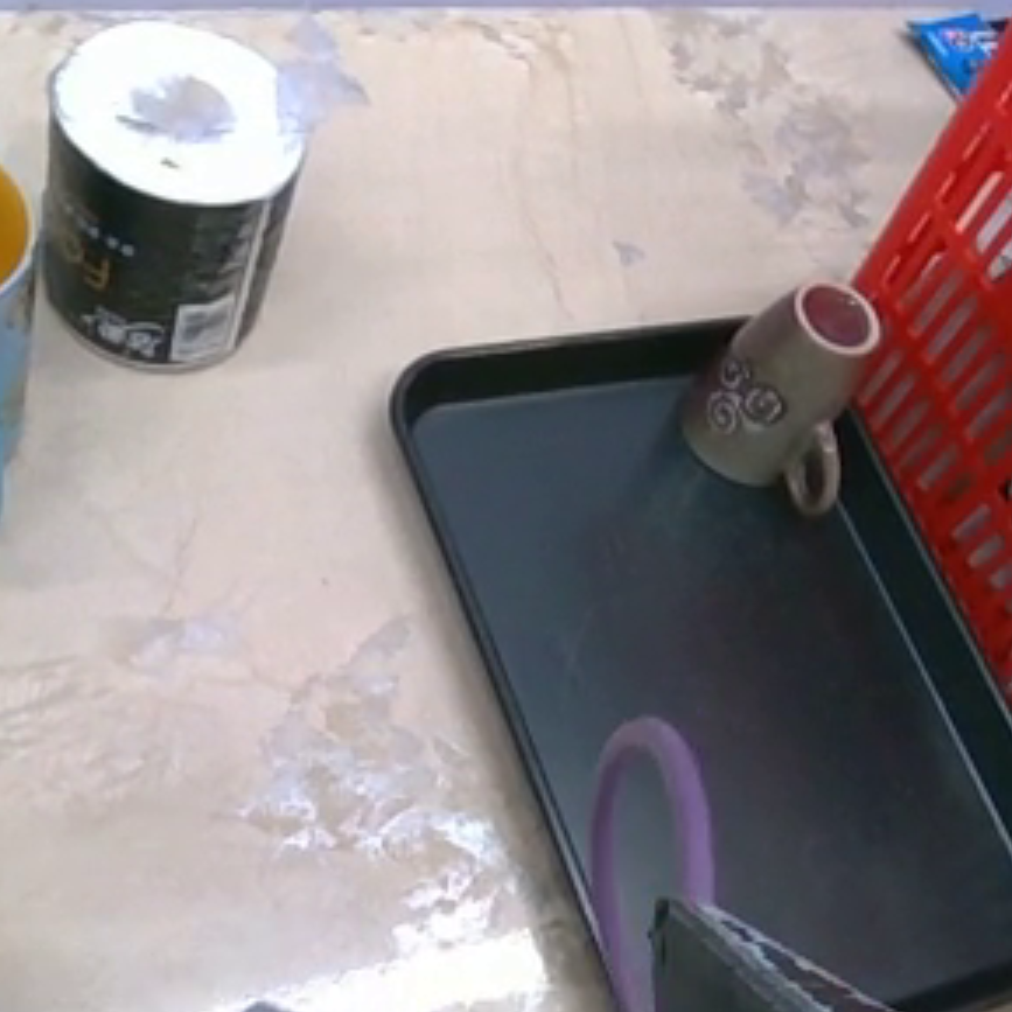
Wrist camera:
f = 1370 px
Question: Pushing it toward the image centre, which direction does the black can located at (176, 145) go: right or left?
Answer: right

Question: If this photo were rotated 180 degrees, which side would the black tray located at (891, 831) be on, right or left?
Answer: left

